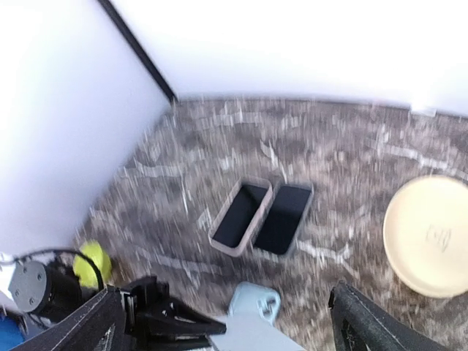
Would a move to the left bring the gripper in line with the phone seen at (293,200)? No
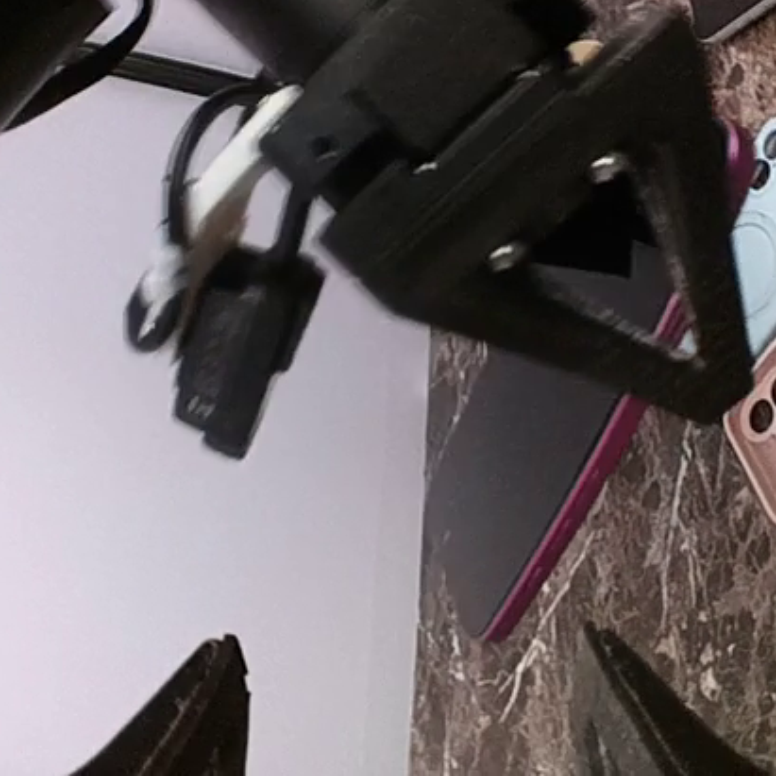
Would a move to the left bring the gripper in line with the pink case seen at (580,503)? No
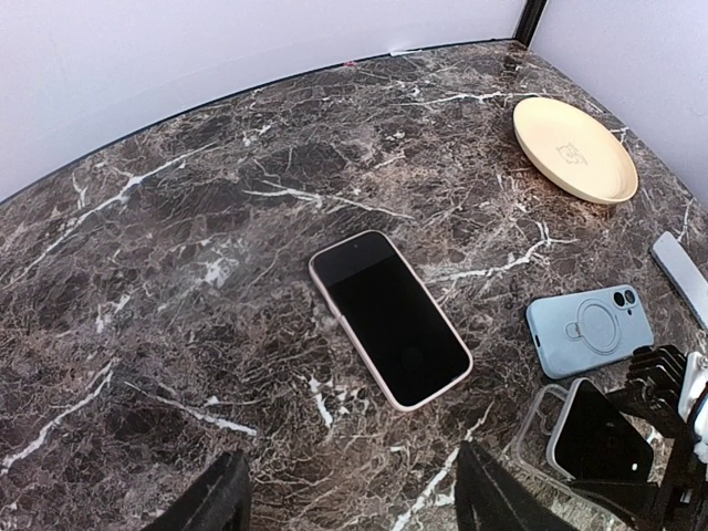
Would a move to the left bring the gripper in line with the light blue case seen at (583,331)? No
